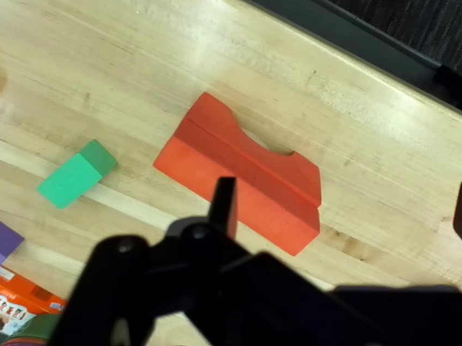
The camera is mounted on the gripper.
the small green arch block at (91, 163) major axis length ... 3.2 inches.
